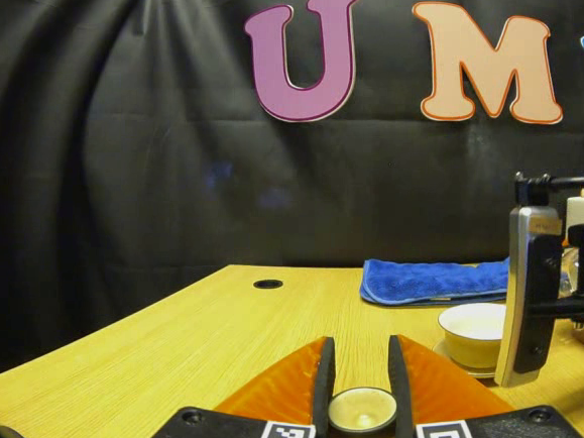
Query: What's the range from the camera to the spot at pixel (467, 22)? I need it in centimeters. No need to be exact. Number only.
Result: 49
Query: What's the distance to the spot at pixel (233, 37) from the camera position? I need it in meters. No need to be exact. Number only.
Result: 0.64
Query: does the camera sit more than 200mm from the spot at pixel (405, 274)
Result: Yes.
